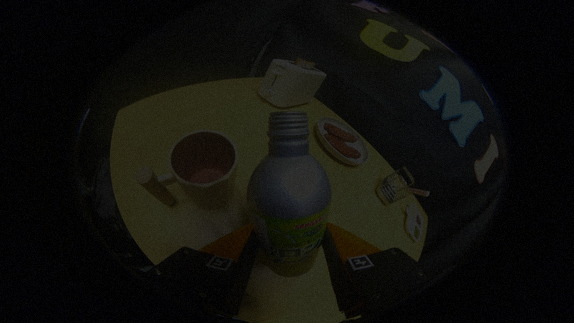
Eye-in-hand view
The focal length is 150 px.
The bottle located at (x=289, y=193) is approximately 54 mm in width.
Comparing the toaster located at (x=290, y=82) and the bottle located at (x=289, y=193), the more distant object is the toaster.
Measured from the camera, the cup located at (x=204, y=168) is 195 mm away.
